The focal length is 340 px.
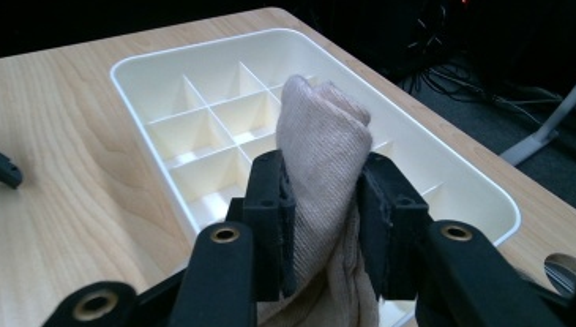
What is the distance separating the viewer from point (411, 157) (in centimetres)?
29.2

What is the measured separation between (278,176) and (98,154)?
11.64 inches

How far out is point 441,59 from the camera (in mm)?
1829

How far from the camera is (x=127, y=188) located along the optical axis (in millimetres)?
301

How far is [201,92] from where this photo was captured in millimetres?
359

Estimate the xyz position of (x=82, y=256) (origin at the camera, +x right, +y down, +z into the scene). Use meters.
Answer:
(-0.152, 0.069, 0.255)

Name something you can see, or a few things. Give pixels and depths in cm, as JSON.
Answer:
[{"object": "tray", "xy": [145, 67], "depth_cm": 31.1}]

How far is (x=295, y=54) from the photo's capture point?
0.378 metres

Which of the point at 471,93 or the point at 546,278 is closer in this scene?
the point at 546,278

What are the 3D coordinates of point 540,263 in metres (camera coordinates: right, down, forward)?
(0.218, 0.086, 0.294)

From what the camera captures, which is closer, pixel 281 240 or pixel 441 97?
pixel 281 240

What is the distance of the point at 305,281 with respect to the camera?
9.1 cm

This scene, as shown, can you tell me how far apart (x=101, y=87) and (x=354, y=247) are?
0.395 metres

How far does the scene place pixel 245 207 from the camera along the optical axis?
7.4 cm

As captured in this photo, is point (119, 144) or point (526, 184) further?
point (526, 184)

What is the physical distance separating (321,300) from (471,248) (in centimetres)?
5.0

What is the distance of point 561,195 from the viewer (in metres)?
1.293

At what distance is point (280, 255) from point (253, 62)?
0.327 metres
